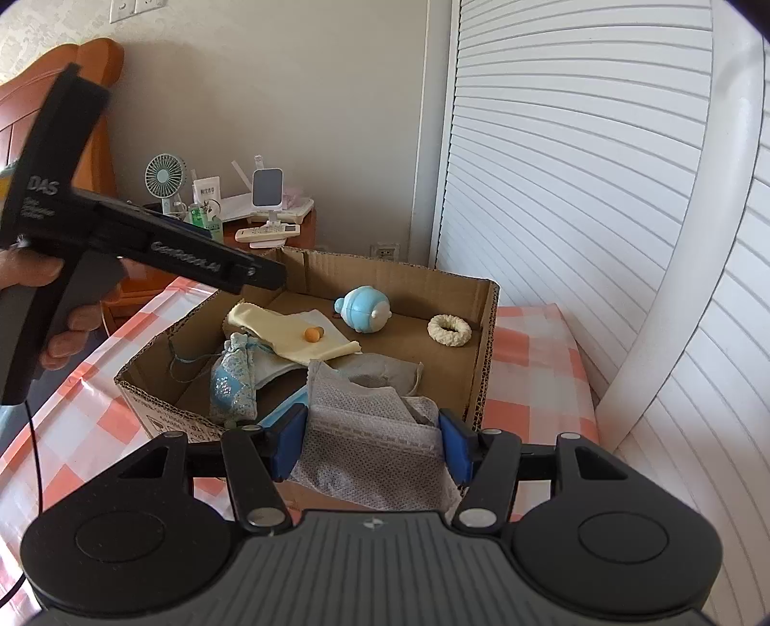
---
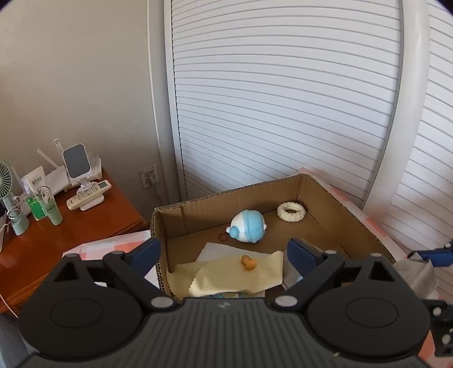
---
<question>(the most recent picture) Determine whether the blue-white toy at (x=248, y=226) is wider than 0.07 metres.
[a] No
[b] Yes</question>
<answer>a</answer>
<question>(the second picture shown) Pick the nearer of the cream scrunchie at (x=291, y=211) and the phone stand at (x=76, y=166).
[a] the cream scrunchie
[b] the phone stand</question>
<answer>a</answer>
